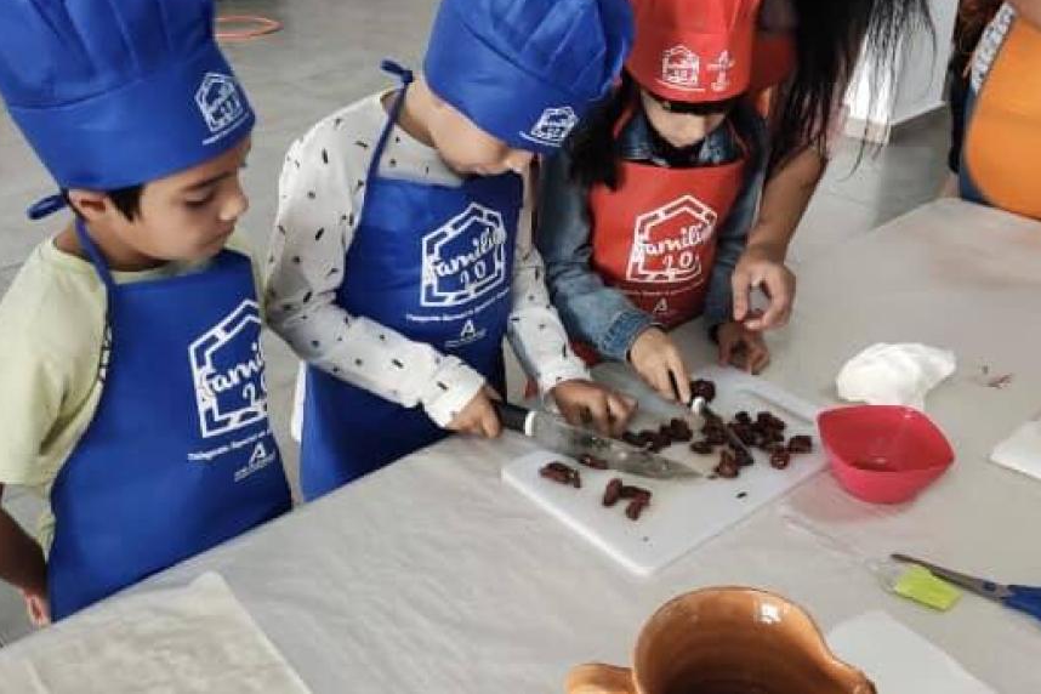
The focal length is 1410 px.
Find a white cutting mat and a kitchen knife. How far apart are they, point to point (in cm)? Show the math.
White cutting mat: pixel (676, 498), depth ≈ 133.4 cm
Kitchen knife: pixel (590, 444), depth ≈ 139.3 cm
Gap in the image plane ≈ 9.0 cm
Depth gap = 139.3 - 133.4 = 5.9 cm
Total distance = sqrt(gap in the image plane^2 + depth gap^2) = sqrt(9.0^2 + 5.9^2) = 10.8 cm
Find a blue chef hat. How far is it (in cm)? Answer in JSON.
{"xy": [103, 52], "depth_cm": 123.2}
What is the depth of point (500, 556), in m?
1.26
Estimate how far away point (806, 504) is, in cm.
134.1
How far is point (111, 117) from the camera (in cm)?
125.9
